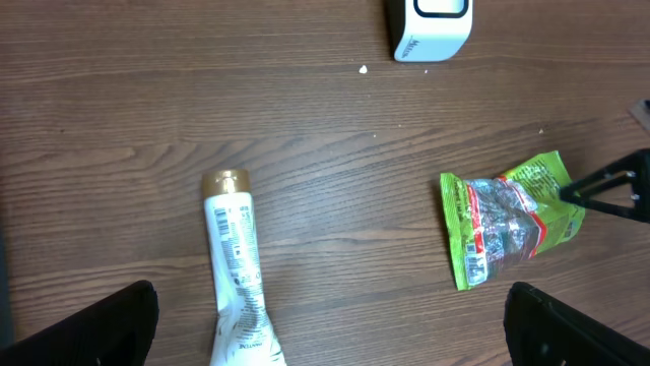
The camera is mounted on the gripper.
Question for the scene: gripper goes 30 cm ahead in its facing direction — is the tube at pixel x=247, y=345 still beyond it? Return a boolean. False
Question for the scene: gripper goes 20 cm ahead in its facing direction — is the green packet at pixel x=509, y=218 still beyond it? Return a boolean. True
In the wrist cam, what up/down offset separates the end effector's pointing axis from the tube at pixel x=247, y=345? Down 19.6 cm
In which direction and by how much should the end effector translate sideways to align with the tube at pixel x=247, y=345? Left 7.3 cm
